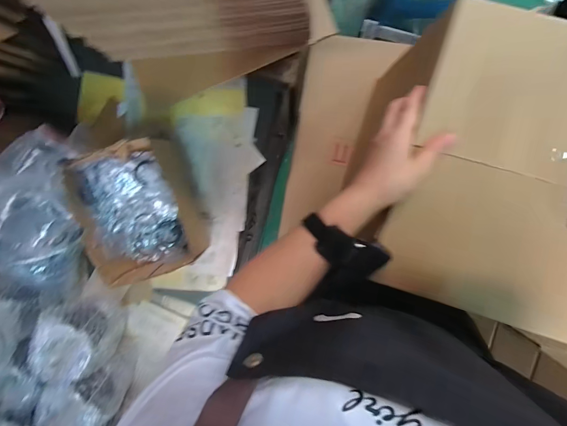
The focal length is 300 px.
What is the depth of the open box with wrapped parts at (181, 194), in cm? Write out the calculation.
Endpoints: (150, 141), (191, 263)
Physical span ≈ 21.5 cm
Apparent span = √((191 - 150)² + (263 - 141)²) = 129 px
Distance from the camera = focal length × physical span / apparent span = 300 × 21.5 / 129 = 50.0 cm
